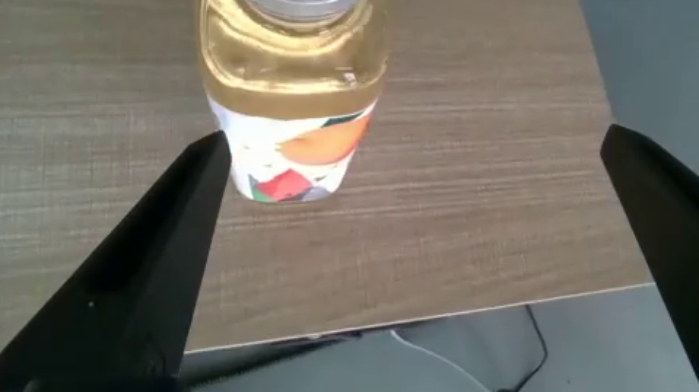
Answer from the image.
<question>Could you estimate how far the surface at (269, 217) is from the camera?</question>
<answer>About 0.268 m.</answer>
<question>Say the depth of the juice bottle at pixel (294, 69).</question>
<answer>It's about 0.132 m away.</answer>
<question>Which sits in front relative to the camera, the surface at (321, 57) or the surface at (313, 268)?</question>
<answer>Pretty sure it's the surface at (321, 57).</answer>
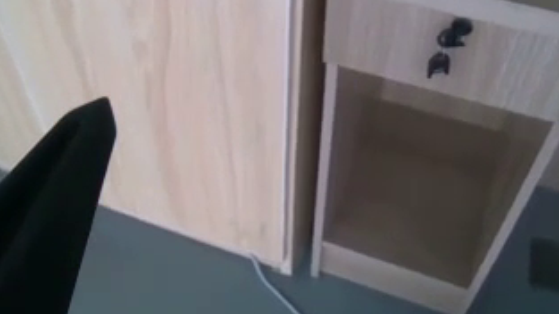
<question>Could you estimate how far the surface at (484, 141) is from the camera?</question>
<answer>About 1.167 m.</answer>
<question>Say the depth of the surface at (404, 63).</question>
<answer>It's about 0.659 m away.</answer>
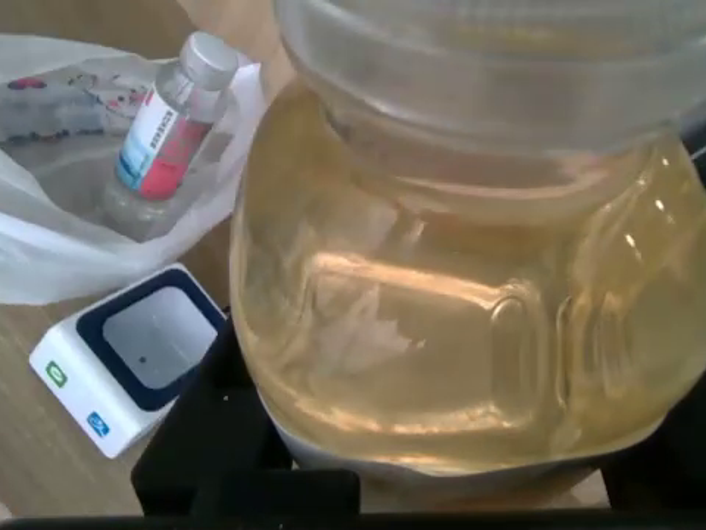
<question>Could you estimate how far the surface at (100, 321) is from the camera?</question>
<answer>About 0.350 m.</answer>
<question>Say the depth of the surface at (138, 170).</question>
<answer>It's about 0.421 m away.</answer>
